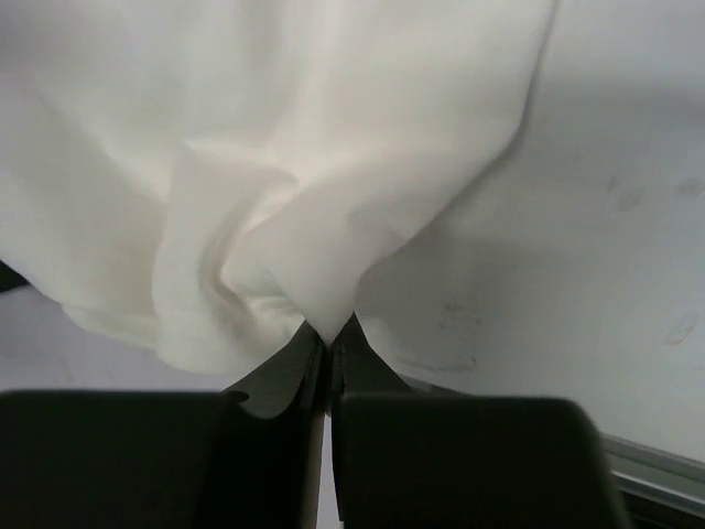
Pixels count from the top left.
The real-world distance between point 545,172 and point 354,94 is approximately 7 cm.
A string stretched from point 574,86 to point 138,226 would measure 18 cm.
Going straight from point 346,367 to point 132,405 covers 6 cm.
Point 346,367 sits 9 cm from the camera.
